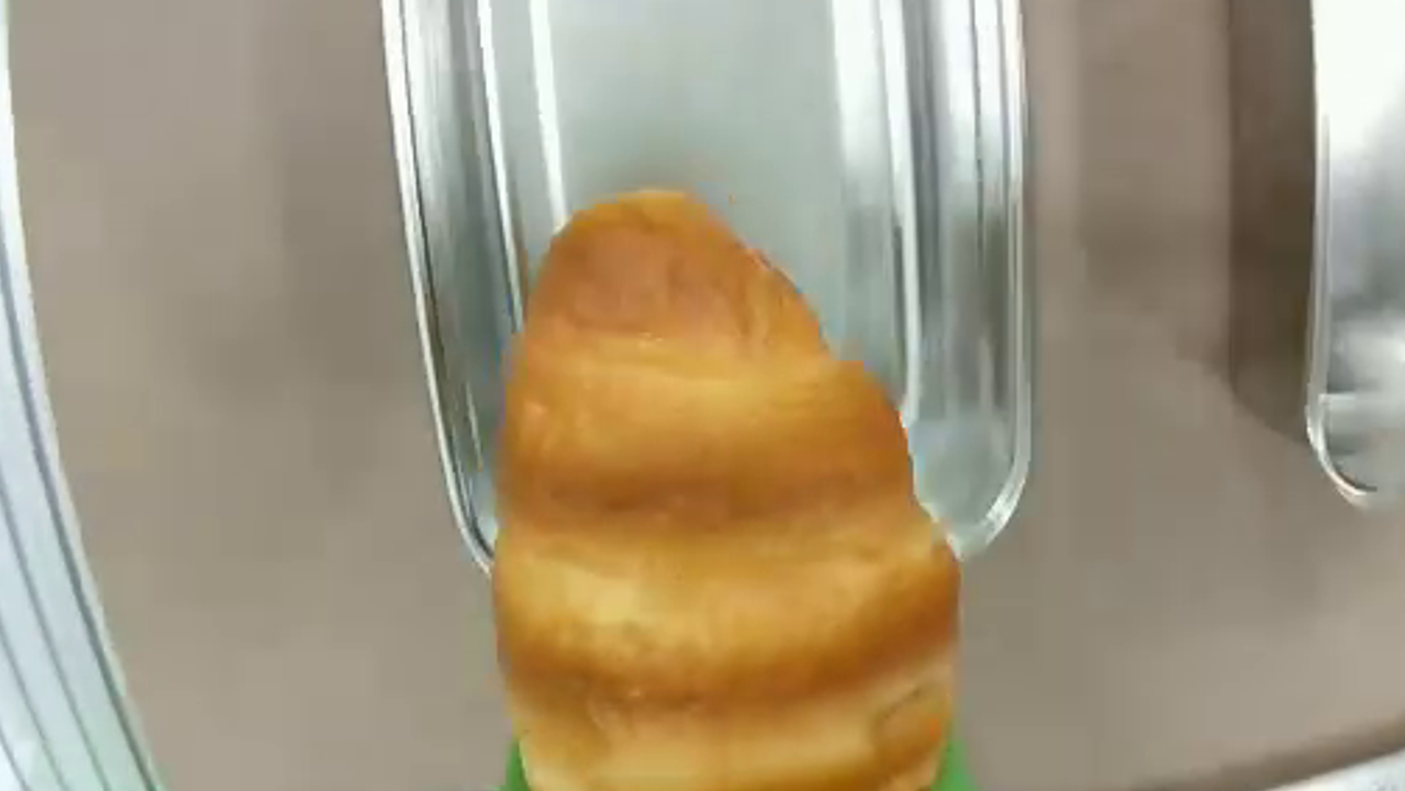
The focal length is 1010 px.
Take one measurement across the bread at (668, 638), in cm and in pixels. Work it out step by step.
True span ≈ 4.8 cm
Endpoints: (498, 638), (953, 638)
Span in the image = 953 - 498 = 455 px
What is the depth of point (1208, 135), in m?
0.258
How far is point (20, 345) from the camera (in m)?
0.372
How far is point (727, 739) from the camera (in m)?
0.095
